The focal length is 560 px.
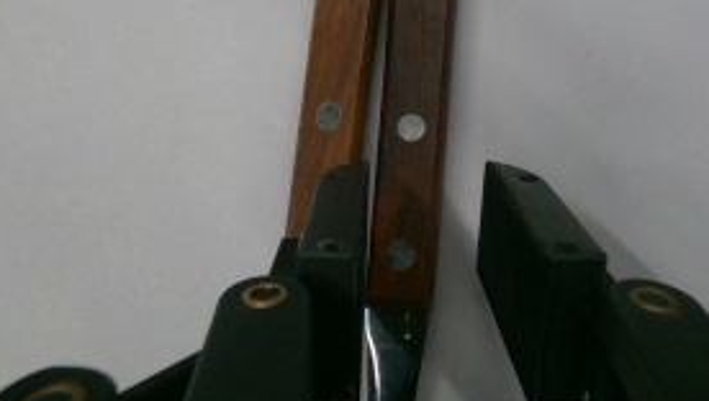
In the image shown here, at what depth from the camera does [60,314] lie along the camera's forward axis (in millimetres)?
128

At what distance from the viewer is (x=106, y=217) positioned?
0.432 ft

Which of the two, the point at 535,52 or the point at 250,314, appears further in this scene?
the point at 535,52

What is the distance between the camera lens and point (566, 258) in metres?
0.068

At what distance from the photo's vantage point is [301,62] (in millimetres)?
133

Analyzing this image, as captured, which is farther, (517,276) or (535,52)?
(535,52)

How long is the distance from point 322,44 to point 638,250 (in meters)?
0.080

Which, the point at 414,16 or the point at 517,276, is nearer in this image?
the point at 517,276

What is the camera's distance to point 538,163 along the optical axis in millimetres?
120

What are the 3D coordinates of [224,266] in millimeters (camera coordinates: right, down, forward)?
(-28, 14, 124)

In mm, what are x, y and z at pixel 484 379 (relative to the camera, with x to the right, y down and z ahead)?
(26, 35, 112)

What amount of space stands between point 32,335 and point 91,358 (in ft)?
0.051

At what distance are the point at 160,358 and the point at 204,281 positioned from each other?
18mm

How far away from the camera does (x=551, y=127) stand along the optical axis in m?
0.121

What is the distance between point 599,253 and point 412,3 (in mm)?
75

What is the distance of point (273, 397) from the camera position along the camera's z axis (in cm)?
5.3

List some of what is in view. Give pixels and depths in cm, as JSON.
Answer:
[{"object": "darker-handled utensil", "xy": [414, 86], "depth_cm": 11.8}, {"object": "neighbour", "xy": [340, 50], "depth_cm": 12.2}]

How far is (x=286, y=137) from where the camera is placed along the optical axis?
0.129 metres
